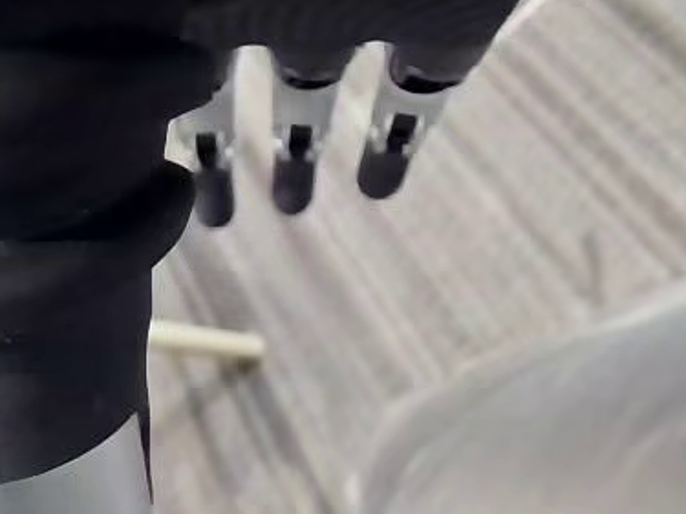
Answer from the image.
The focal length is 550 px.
| lens-to-pixel <182, 108> distance | 6.0 cm. |
| pixel <182, 214> depth from viewpoint | 6.5 cm. |
| pixel <339, 258> vs pixel <42, 399> nearer | Pixel <42, 399>. |
